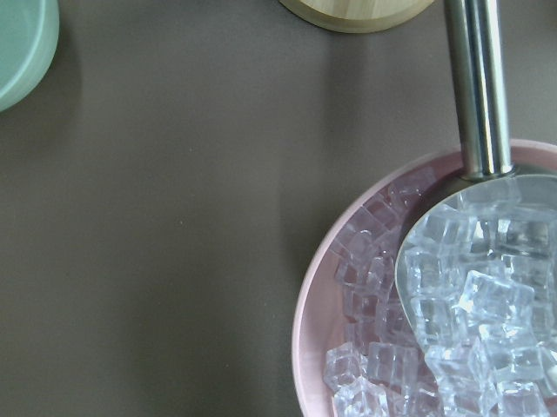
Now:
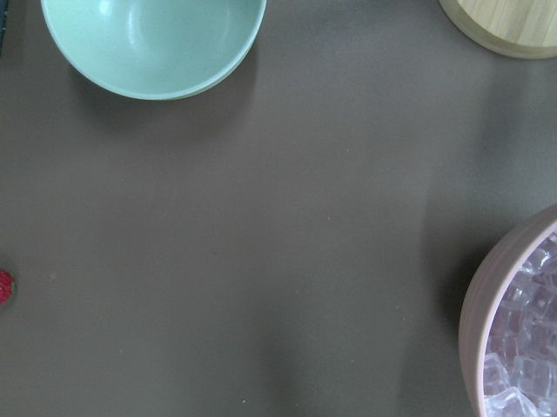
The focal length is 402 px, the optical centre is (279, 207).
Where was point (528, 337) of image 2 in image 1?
[384, 320]
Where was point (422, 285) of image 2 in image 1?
[287, 278]
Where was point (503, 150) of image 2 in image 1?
[350, 130]
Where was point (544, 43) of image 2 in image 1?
[373, 14]
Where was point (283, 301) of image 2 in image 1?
[145, 314]
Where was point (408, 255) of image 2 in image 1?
[268, 250]
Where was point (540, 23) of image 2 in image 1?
out of view
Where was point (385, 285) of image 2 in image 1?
[248, 283]
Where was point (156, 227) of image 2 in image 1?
out of view
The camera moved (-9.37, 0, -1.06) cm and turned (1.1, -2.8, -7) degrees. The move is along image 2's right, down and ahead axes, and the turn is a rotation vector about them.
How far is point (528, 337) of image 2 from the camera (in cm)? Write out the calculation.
Same point in image 1: (384, 320)
Lens distortion: small
Without the rotation = (384, 320) rotated by (-1.1, 2.8, 7) degrees = (391, 343)
Shift in x = 391 - 528 = -137 px
Pixels from centre = 391 - 279 = 112 px
Depth = (focal length × move right - pixels from centre × move ahead) / shift = (402 × (-9.37) - 112 × (-1.06)) / (-137) = (-3766.74 - (-118.72)) / (-137) = -3648.02 / (-137) = 26.6 cm
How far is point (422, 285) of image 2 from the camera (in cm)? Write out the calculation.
Same point in image 1: (287, 278)
Lens distortion: small
Without the rotation = (287, 278) rotated by (-1.1, 2.8, 7) degrees = (297, 288)
Shift in x = 297 - 422 = -125 px
Pixels from centre = 297 - 279 = 18 px
Depth = (focal length × move right - pixels from centre × move ahead) / shift = (402 × (-9.37) - 18 × (-1.06)) / (-125) = (-3766.74 - (-19.08)) / (-125) = -3747.66 / (-125) = 30.0 cm
